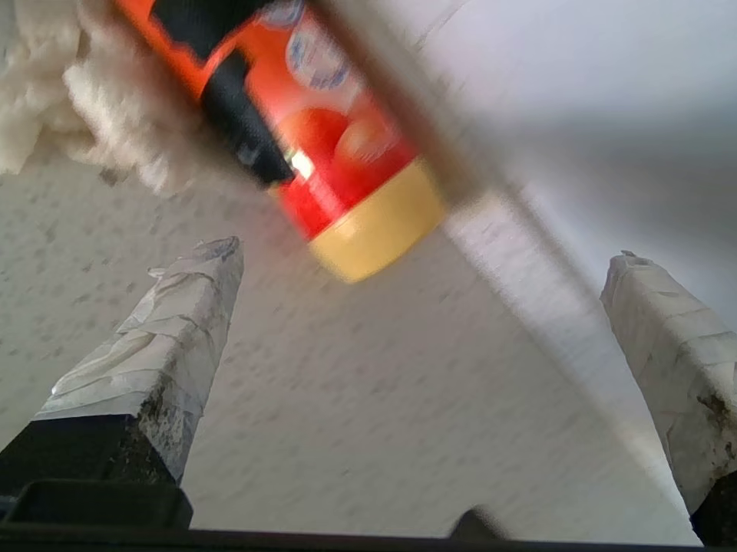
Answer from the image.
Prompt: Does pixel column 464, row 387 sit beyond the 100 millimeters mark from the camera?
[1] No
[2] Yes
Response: [2] Yes

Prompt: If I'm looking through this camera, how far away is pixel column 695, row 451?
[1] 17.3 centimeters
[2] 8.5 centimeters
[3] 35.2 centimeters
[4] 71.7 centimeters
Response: [2] 8.5 centimeters

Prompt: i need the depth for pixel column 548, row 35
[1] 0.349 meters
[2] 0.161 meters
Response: [2] 0.161 meters

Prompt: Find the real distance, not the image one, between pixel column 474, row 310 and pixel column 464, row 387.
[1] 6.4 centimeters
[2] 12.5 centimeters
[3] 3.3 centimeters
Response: [3] 3.3 centimeters

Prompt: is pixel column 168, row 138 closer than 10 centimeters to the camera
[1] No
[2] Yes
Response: [1] No

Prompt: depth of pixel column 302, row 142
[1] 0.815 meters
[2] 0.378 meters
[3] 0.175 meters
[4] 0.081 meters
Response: [3] 0.175 meters

